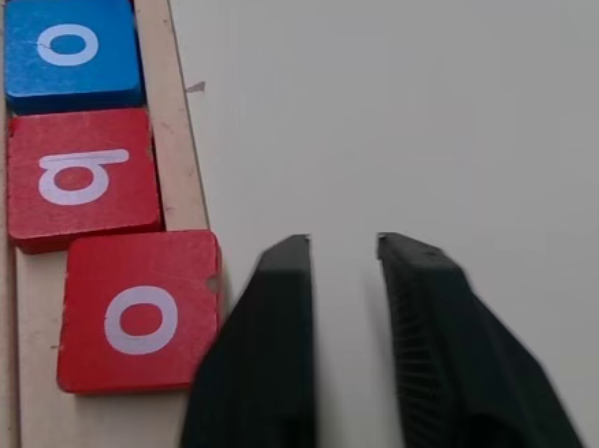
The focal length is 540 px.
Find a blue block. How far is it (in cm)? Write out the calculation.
Pixel: (69, 45)
Edge pixels: (4, 57), (136, 49)
Span in the image = √((136 − 4)² + (57 − 49)²) = 132 px
Physical span ≈ 3.2 cm
Depth = focal length × physical span / span in the image = 540 × 3.2 / 132 = 13.1 cm
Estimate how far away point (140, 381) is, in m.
0.103
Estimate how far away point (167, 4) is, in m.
0.161
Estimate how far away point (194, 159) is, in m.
0.142
